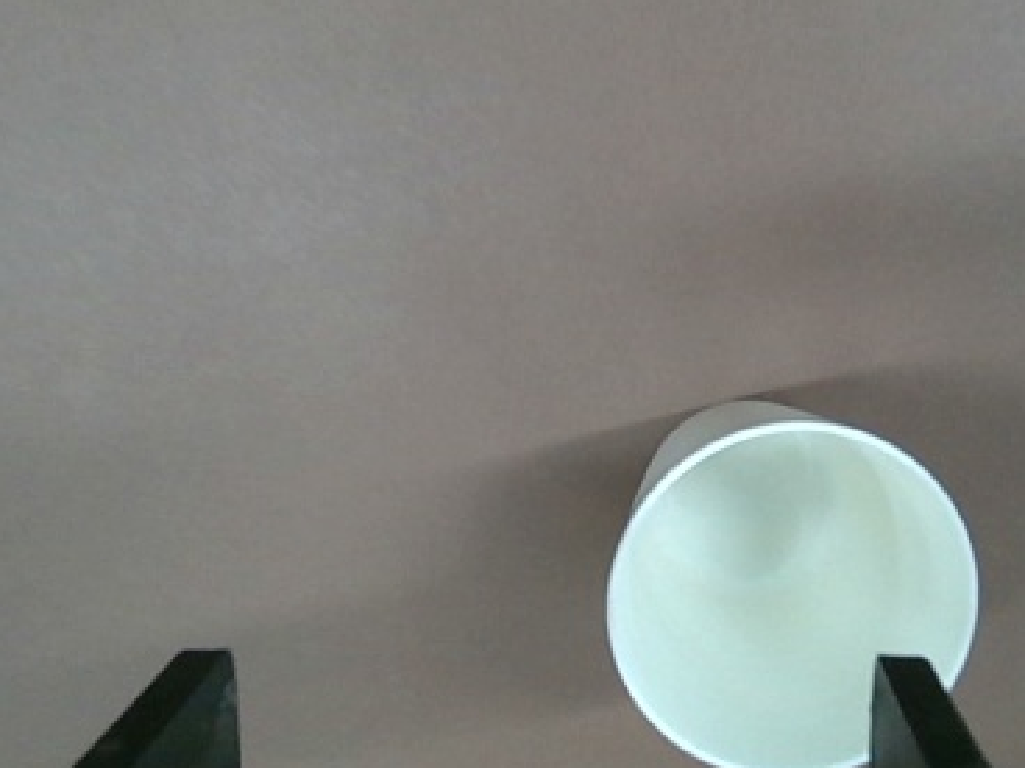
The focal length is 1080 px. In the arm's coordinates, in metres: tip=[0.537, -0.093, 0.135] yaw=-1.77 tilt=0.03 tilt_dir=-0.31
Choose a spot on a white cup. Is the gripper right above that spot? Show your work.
White cup: at (795, 546)
Spot straight below the gripper: (585, 494)
Offset right in the image ≈ 0.059 m
Offset up in the image ≈ -0.016 m
Image right, in the arm's axes = (cos(yaw), sin(yaw)) = (cos(-1.77), sin(-1.77)) = (-0.198, -0.980)
Image up, in the arm's axes = (-sin(yaw), cos(yaw)) = (0.980, -0.198)
Move = offset right × image right + offset up × image up = 0.059 × (-0.198, -0.980) + (-0.016) × (0.980, -0.198) = (-0.027, -0.055) m
Target = tip + move = (0.537, -0.093) + (-0.027, -0.055) = (0.510, -0.148) m
Distance to move = √((-0.027)² + (-0.055)²) = 0.061 m
Lined up (within 0.02 m)? 0.061 ≥ 0.02, so no
